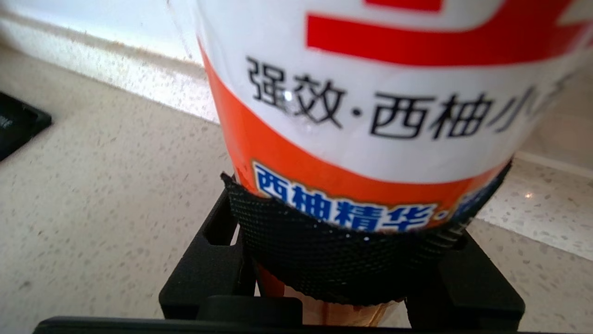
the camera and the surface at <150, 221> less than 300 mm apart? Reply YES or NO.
YES
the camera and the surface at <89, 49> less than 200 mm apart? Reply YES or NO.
NO
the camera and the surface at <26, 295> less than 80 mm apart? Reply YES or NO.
NO
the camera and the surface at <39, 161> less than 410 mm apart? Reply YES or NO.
YES
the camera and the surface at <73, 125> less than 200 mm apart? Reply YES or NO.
NO
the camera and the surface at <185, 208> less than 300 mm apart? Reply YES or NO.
YES
